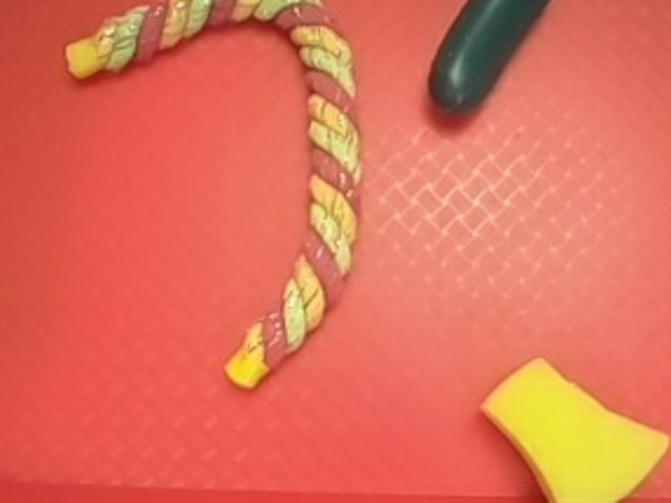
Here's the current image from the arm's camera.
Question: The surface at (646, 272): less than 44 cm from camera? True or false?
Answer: true

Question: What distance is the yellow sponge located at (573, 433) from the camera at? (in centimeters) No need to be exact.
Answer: 24 cm

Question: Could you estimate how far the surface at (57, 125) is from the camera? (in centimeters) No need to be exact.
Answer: 31 cm

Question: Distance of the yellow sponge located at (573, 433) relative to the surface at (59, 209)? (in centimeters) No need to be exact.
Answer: 20 cm

